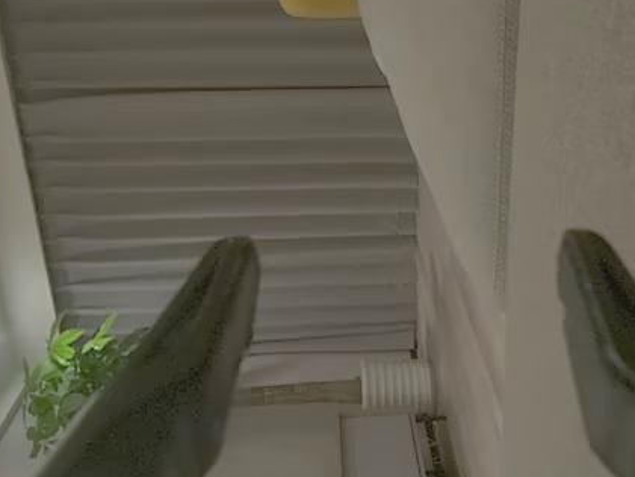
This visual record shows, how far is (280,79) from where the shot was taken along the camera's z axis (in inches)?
153.50

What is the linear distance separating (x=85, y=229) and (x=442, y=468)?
2294mm

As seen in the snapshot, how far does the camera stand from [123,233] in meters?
4.26

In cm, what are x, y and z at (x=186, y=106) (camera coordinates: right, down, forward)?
(-67.9, -69.3, 396.6)

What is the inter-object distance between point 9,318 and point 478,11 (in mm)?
4241

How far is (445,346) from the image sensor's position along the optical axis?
3.29 m

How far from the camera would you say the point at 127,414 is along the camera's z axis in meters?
0.08

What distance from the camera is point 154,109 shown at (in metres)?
3.98

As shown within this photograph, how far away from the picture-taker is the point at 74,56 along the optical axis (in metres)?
3.88

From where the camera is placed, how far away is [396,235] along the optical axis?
167.18 inches

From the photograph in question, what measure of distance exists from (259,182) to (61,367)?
4.410ft

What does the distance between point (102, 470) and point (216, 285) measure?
0.03 meters

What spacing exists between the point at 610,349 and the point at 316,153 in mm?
4003

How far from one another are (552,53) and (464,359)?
2.61 meters

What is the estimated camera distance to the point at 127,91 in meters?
3.94

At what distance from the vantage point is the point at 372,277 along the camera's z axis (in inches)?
171.72

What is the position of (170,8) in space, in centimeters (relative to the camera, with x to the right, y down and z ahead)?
(-73.4, -115.4, 376.9)

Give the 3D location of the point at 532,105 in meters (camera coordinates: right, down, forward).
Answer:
(0.108, -0.067, 0.361)
